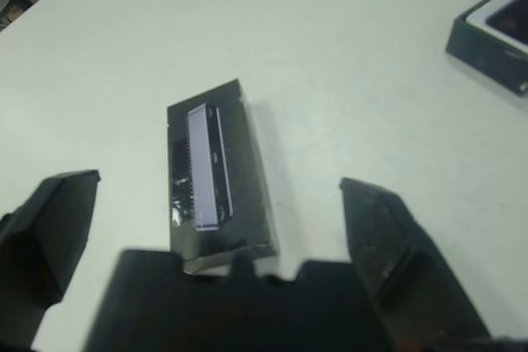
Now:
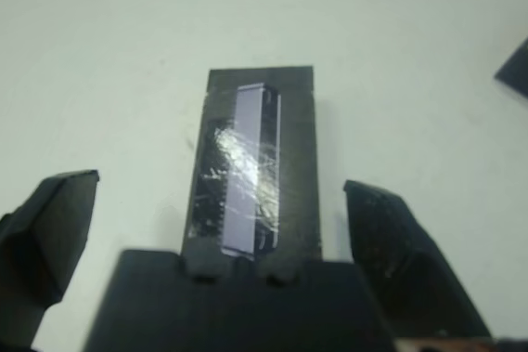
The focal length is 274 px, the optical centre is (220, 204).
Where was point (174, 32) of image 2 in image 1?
[186, 38]
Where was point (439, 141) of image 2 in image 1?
[367, 113]
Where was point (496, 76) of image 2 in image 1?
[446, 49]
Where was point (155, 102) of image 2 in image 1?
[162, 94]
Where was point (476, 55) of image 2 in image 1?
[435, 29]
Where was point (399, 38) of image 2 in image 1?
[362, 22]
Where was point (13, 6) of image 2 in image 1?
[87, 28]
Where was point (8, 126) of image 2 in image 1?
[75, 116]
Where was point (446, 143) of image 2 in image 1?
[374, 114]
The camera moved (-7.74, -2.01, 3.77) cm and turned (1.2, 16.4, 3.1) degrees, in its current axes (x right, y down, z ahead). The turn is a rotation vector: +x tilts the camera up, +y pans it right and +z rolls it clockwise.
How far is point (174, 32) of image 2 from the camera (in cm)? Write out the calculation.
Same point in image 1: (186, 38)
Lens distortion: small
Without the rotation = (186, 38) rotated by (-1.2, -16.4, -3.1) degrees = (92, 36)
Shift in x = 92 - 174 = -82 px
Pixels from centre = 92 - 220 = -128 px
Depth = (focal length * move right - pixels from centre * move ahead) / shift = (274 * (-7.74) - (-128) * 3.77) / (-82) = (-2120.76 - (-482.56)) / (-82) = -1638.2 / (-82) = 20.0 cm
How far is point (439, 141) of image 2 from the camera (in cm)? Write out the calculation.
Same point in image 1: (367, 113)
Lens distortion: small
Without the rotation = (367, 113) rotated by (-1.2, -16.4, -3.1) degrees = (272, 123)
Shift in x = 272 - 439 = -167 px
Pixels from centre = 272 - 220 = 52 px
Depth = (focal length * move right - pixels from centre * move ahead) / shift = (274 * (-7.74) - 52 * 3.77) / (-167) = (-2120.76 - 196.04) / (-167) = -2316.8 / (-167) = 13.9 cm
